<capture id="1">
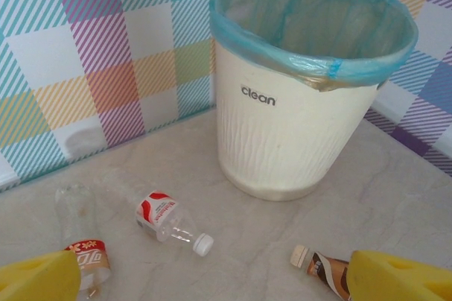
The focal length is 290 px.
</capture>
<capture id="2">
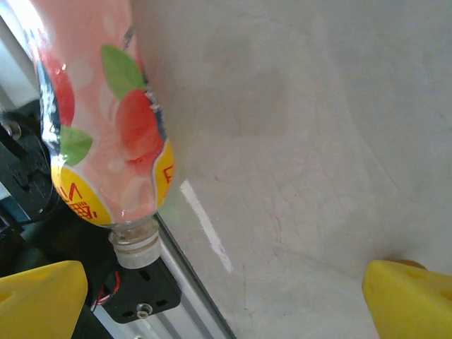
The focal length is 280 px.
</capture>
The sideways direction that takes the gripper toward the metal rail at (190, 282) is left.
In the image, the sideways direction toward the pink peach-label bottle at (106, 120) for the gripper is left.
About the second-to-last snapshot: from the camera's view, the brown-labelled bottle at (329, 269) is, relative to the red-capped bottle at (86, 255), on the right.
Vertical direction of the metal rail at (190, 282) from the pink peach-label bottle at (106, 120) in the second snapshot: down
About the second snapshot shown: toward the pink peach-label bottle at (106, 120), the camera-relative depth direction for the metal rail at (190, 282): closer
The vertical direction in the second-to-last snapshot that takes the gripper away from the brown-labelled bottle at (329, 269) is up.
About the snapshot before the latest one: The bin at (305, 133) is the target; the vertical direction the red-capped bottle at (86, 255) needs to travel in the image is up.
